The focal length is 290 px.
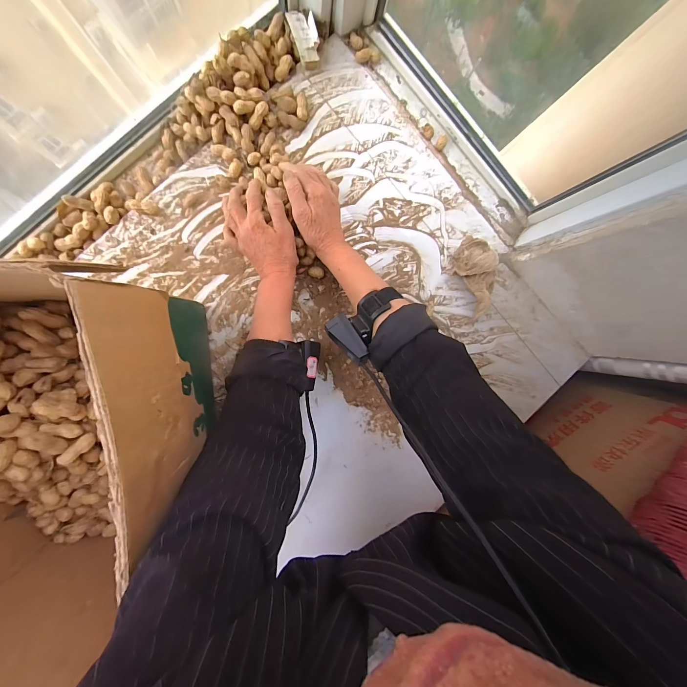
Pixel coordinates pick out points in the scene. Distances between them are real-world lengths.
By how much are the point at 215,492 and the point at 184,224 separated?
0.39 metres

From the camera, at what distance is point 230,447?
26.5cm

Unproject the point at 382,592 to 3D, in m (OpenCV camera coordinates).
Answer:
(0.024, 0.150, 0.177)

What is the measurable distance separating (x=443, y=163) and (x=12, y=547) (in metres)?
0.77

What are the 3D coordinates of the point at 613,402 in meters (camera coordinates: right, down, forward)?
(0.466, 0.102, 0.508)

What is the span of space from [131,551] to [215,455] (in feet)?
0.26

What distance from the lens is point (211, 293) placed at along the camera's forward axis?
0.45 m

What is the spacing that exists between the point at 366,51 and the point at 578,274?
0.45 metres

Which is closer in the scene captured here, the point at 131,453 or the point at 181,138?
the point at 131,453

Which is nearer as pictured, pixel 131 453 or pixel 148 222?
pixel 131 453

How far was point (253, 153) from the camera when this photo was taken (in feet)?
1.41

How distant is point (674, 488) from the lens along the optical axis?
0.34 meters

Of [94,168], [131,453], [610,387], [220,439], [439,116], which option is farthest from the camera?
[610,387]

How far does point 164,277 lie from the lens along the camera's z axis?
44.0 centimetres

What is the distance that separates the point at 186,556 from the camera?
0.607ft

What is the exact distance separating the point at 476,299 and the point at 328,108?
37.6 centimetres

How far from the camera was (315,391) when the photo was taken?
0.48 meters

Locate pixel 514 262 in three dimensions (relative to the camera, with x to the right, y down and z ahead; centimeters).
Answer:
(28.7, -13.6, 49.4)

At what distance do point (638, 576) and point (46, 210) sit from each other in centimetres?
66.7

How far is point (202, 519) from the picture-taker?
0.691 ft

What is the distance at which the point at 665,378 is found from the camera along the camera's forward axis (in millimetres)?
438

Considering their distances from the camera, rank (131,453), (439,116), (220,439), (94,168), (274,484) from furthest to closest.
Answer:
(439,116), (94,168), (220,439), (274,484), (131,453)
